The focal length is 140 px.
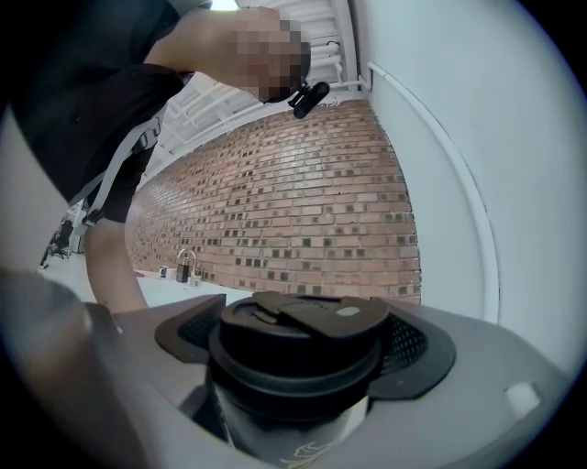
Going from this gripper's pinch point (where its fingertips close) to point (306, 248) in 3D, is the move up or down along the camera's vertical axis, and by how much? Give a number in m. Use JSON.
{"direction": "down", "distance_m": 0.041}

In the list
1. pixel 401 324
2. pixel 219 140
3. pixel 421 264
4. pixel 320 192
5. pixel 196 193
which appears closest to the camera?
pixel 401 324

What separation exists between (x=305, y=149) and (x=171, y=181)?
6.417ft

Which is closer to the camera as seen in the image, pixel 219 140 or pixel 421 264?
pixel 421 264

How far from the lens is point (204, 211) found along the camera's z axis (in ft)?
3.396

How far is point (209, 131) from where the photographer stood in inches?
54.62

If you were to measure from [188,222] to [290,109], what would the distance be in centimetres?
146.3

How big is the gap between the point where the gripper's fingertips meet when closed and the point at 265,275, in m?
0.665

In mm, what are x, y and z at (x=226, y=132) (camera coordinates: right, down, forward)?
(-850, -1188, 1375)

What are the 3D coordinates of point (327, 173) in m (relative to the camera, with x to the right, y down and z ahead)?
(0.189, -0.339, 0.787)

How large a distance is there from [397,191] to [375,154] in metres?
0.288

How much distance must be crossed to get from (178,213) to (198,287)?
0.926 meters

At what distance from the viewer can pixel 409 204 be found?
601mm

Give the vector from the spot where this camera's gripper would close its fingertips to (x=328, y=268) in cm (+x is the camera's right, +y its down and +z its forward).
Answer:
(16.2, 13.1, 53.4)

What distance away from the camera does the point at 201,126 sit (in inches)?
63.85

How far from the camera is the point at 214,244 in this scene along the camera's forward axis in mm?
897

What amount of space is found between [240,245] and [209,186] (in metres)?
0.724

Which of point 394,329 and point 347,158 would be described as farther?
point 347,158

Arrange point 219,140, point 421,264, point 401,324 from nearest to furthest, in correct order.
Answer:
1. point 401,324
2. point 421,264
3. point 219,140

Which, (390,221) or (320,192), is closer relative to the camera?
(390,221)

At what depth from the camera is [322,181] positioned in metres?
0.782

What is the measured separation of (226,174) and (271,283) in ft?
3.193

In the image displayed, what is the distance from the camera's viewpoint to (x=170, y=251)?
1.071m

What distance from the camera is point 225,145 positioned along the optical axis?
49.68 inches

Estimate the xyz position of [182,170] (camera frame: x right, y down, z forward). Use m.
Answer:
(-1.503, -0.791, 1.463)

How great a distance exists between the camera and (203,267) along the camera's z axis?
2.867 ft

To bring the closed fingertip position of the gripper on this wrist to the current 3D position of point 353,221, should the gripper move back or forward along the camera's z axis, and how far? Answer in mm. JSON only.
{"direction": "forward", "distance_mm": 562}
